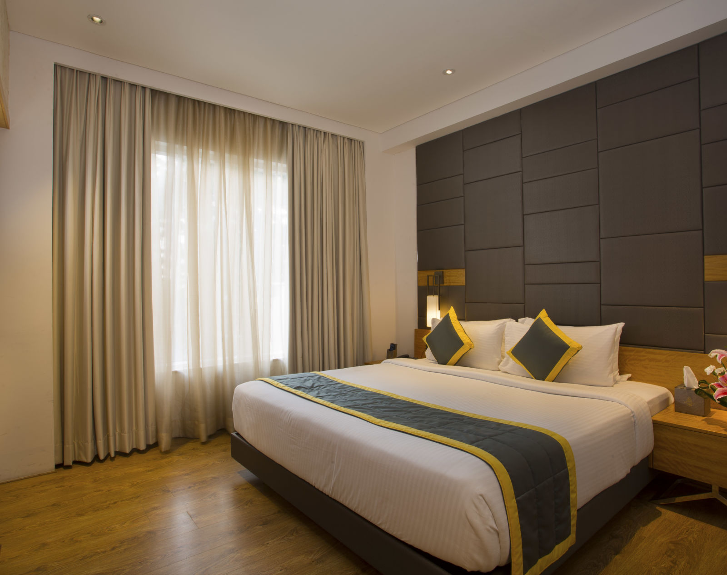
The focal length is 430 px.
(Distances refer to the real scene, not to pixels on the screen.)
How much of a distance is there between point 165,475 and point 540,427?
2.46m

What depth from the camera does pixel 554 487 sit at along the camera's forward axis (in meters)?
1.70

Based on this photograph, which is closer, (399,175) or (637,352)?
(637,352)

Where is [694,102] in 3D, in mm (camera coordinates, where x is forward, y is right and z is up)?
(2797, 2138, 1197)

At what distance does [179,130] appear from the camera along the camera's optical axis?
3.64 meters

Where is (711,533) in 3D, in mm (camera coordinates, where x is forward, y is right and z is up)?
(2186, 1758, -1241)

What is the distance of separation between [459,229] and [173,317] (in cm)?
272

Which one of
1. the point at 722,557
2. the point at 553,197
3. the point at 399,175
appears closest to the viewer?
the point at 722,557

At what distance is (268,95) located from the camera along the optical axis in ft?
12.8

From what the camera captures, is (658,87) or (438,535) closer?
(438,535)

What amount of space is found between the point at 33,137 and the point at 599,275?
4.14m

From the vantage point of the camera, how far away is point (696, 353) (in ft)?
9.06

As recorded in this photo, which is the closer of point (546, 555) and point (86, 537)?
point (546, 555)

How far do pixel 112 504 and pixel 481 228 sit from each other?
3.51 m

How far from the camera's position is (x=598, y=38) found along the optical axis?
3.07m

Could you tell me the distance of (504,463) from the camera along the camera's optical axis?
1.60 metres

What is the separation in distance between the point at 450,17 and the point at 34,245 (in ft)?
10.4

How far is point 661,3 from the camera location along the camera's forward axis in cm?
269

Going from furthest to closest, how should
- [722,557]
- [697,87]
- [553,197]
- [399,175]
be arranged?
[399,175] → [553,197] → [697,87] → [722,557]

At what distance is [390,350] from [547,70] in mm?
2943

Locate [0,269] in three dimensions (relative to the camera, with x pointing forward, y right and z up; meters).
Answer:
(2.86, -2.40, 0.12)

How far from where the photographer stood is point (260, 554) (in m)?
2.06

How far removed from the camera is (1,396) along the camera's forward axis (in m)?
2.85
